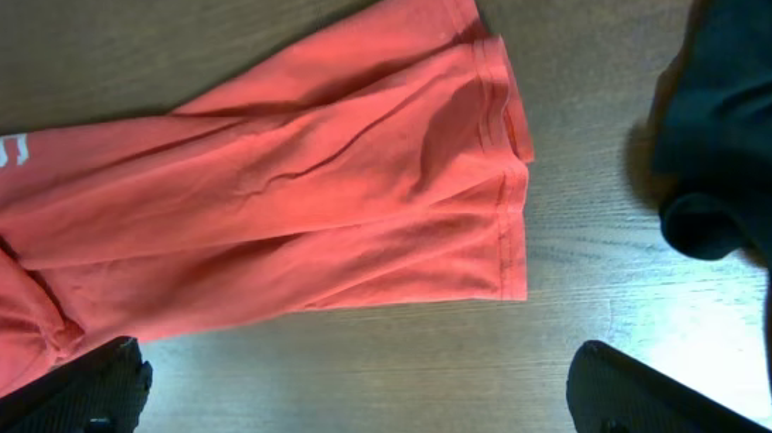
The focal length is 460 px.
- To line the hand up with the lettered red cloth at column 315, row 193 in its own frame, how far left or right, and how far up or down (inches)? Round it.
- It's 1 inch to the left and 2 inches down.
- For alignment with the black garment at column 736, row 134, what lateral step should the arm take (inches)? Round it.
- 7 inches to the right.
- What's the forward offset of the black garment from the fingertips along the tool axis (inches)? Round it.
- Approximately 6 inches.
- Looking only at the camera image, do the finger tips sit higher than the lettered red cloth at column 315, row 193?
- No.
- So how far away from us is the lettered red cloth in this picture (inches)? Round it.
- Approximately 11 inches.
